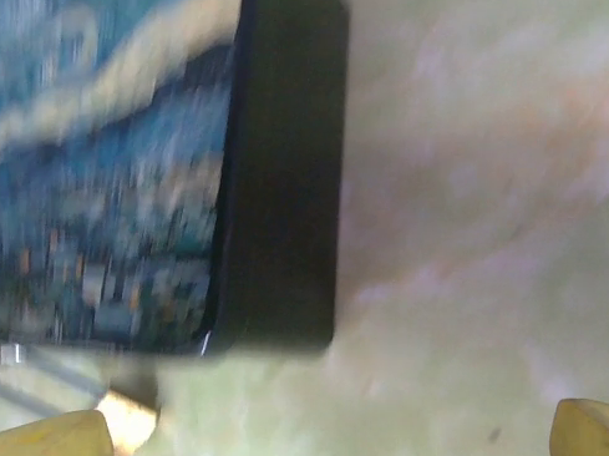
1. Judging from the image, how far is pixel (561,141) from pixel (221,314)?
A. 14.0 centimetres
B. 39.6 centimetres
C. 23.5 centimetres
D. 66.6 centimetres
A
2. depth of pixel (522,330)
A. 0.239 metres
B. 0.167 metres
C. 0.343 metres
B
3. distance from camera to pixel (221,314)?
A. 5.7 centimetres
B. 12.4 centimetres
B
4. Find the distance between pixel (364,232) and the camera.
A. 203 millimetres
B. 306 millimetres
A
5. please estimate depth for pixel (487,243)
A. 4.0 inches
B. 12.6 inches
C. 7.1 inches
C
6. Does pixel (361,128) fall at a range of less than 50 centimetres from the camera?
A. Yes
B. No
A
